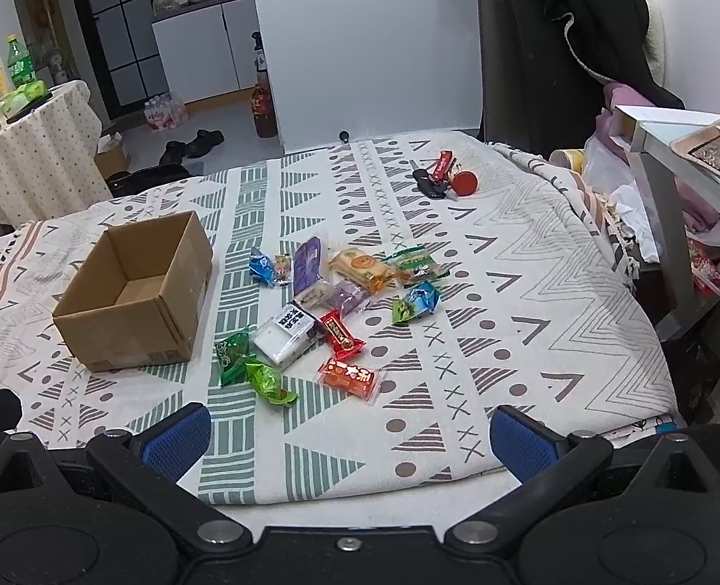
the surface at column 505, row 107 distance from viewpoint: 840 millimeters
the surface at column 324, row 184 depth estimate: 782 millimeters
depth reading for the surface at column 423, row 299: 497 millimeters
the surface at column 216, row 394 depth: 451 millimeters
real distance the surface at column 505, row 107 to the surface at column 324, row 184: 434 millimeters
distance camera to the surface at column 306, row 133: 1819 millimeters
distance from the surface at column 229, row 227 to the surface at column 306, row 133: 1246 millimeters
